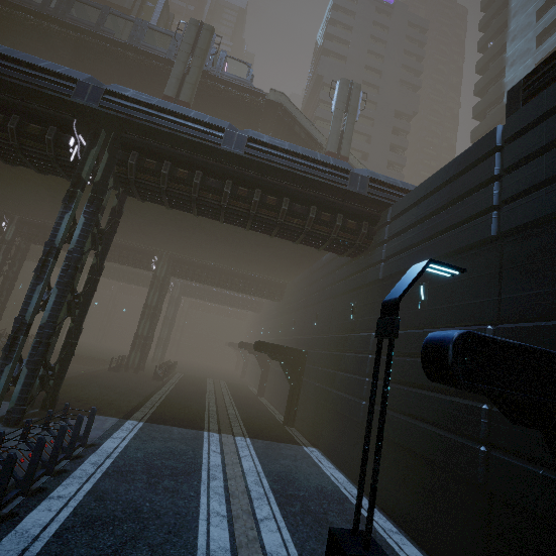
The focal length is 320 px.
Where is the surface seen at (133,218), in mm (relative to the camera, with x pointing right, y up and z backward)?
(-10835, 4496, -24914)

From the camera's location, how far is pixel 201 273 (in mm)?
33418

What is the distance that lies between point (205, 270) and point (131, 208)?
1164 centimetres

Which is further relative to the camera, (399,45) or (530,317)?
(399,45)

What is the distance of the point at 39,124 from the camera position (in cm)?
1361

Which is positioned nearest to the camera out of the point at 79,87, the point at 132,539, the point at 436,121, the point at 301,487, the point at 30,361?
the point at 132,539

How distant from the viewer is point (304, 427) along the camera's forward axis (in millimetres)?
19472

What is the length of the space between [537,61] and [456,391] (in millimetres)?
33046

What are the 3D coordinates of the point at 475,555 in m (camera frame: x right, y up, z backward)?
(4.37, -6.12, -6.89)

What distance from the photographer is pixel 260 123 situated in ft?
111

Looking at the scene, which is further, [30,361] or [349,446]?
[349,446]

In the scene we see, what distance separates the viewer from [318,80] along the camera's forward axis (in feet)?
160

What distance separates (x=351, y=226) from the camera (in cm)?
1538

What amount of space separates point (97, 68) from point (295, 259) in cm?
2558

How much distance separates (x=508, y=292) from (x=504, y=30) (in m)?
40.0

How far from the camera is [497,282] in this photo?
811 centimetres

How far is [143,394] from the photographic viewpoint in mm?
22192

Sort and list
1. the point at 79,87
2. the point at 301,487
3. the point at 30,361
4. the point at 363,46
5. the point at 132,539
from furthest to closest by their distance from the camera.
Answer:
the point at 363,46
the point at 79,87
the point at 30,361
the point at 301,487
the point at 132,539

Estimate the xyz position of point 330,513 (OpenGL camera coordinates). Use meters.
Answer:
(1.59, -7.04, -9.55)

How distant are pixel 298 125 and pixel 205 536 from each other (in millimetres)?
31027

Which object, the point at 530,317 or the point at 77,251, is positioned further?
the point at 77,251

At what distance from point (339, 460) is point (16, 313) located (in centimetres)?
6240

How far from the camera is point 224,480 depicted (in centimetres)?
1054
